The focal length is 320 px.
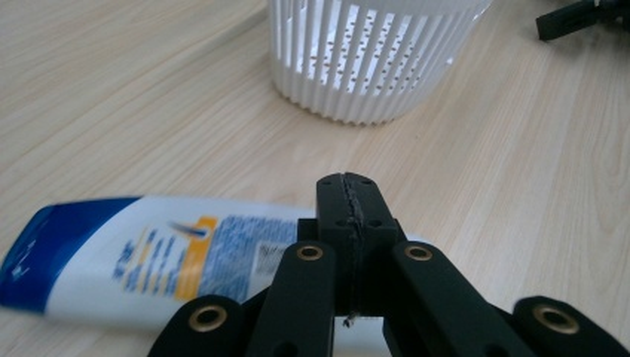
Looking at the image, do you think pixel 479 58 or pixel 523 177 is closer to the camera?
pixel 523 177

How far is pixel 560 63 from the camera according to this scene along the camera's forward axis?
28.3cm

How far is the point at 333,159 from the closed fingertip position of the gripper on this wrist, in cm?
8.7

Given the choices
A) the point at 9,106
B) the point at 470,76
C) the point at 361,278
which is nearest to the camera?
the point at 361,278

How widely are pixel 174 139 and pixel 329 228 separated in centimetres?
14.8

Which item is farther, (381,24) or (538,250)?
(538,250)

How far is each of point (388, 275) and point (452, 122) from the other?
18.3 cm

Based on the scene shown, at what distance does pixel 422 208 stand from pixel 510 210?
57 mm

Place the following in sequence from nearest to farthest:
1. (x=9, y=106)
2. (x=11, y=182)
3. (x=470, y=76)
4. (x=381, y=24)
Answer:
1. (x=381, y=24)
2. (x=11, y=182)
3. (x=9, y=106)
4. (x=470, y=76)

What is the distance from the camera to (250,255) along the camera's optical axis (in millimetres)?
126

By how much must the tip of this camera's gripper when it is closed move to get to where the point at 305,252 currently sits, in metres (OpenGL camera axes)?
(-0.012, -0.009, 0.041)

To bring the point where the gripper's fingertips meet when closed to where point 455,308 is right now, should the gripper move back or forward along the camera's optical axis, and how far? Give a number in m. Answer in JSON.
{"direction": "back", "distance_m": 0.059}

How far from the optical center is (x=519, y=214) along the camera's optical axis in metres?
0.195

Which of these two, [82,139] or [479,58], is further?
[479,58]

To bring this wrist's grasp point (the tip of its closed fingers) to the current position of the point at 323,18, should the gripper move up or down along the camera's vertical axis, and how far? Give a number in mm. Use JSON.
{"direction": "up", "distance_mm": 82}

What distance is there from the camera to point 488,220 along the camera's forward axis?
0.190m

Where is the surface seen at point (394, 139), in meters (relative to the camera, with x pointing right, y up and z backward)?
(0.052, 0.026, -0.213)

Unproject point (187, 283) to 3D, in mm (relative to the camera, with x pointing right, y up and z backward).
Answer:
(-47, -39, -119)

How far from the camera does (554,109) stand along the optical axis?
0.817 feet

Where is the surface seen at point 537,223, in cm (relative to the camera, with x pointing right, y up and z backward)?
(13.4, -2.7, -19.3)

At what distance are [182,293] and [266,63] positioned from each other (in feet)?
0.570

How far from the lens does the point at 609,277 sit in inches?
7.14

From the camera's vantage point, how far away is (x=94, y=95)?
0.659ft

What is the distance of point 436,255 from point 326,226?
0.026 m

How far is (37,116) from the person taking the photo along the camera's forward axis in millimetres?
188

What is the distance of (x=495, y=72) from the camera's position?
0.264 m

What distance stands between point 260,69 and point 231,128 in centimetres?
5.8
